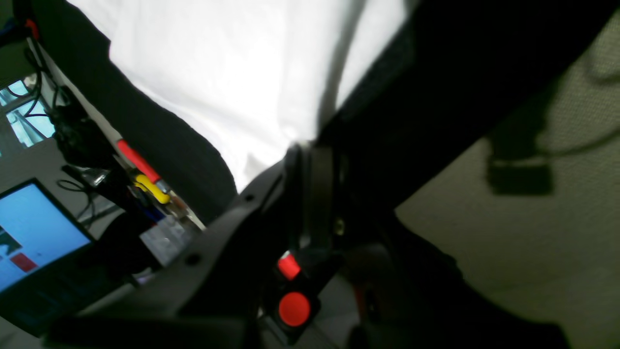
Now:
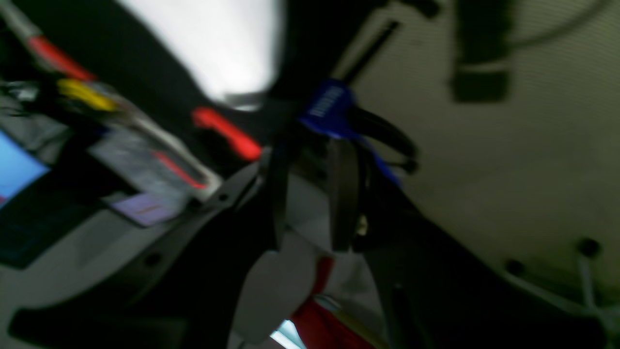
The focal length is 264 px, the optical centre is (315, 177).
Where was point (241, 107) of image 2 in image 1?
hidden
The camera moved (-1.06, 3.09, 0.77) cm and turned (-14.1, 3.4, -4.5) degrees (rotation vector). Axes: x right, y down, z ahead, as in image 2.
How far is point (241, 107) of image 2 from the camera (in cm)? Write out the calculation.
In image 1: hidden, so can't triangulate
Estimated depth ≈ 18.5 cm
